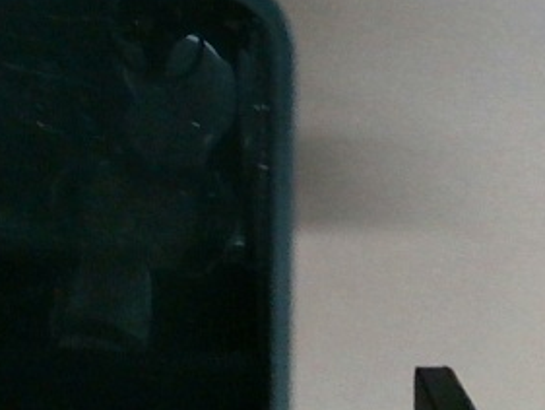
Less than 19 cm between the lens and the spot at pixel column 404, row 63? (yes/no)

No

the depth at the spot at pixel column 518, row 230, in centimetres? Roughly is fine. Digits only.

26

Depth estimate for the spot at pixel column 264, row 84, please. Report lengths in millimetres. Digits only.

229

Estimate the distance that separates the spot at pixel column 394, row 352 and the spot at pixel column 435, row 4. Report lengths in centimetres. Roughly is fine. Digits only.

13

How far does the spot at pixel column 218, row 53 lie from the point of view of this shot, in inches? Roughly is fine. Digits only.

9

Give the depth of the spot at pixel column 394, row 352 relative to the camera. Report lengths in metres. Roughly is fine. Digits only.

0.29

